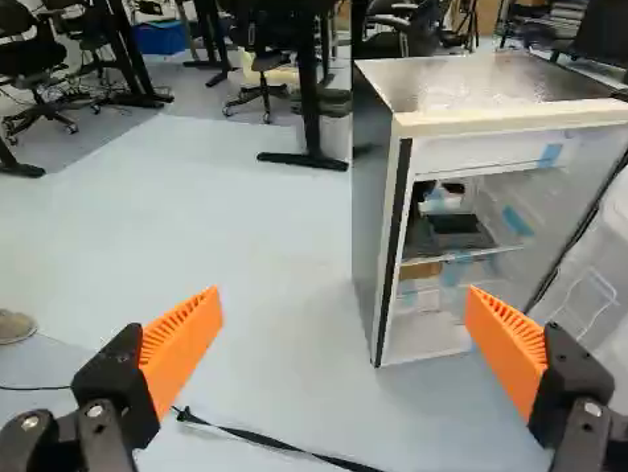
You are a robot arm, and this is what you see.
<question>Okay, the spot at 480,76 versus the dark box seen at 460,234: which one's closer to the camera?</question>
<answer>The spot at 480,76</answer>
